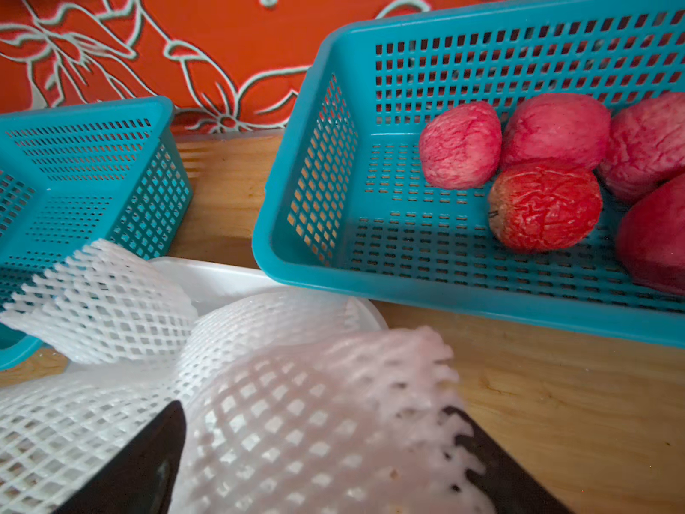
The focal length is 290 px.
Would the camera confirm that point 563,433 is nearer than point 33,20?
Yes

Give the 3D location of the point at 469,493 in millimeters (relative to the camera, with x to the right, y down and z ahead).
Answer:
(27, 48, 67)

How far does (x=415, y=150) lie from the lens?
0.337m

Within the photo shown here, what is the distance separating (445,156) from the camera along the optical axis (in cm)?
26.2

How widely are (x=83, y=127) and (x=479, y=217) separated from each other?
1.534ft

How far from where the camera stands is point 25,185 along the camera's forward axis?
392 millimetres

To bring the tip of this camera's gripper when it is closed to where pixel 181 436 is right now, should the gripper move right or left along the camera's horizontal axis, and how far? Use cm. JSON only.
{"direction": "left", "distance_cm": 4.1}

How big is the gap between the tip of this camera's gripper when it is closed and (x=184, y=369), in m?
0.130

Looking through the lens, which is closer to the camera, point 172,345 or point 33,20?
point 172,345

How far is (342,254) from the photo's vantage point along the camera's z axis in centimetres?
28.5

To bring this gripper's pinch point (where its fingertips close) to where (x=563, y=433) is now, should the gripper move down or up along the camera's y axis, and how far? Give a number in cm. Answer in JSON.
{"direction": "down", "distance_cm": 6.1}

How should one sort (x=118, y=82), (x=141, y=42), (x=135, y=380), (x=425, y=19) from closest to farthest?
(x=135, y=380)
(x=425, y=19)
(x=141, y=42)
(x=118, y=82)

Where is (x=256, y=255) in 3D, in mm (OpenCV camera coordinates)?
(-56, -1, 181)

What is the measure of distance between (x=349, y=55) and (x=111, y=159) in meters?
0.332

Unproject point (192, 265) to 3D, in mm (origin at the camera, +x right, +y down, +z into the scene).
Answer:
(-128, 7, 231)

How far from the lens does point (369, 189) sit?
321 mm

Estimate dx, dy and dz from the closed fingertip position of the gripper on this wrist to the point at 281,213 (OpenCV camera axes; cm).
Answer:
(-3.4, -7.7, 10.3)

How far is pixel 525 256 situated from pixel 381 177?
15.2 centimetres

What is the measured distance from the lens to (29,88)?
411 mm

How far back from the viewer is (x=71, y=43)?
1.143ft

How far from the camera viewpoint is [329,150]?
0.895 ft

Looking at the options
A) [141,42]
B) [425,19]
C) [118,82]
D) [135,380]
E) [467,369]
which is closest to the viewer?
[135,380]

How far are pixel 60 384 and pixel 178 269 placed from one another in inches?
4.09

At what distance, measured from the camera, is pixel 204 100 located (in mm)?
400

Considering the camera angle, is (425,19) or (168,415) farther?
(425,19)

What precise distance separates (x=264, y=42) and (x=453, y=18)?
206 mm

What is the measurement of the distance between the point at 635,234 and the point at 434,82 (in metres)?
0.204
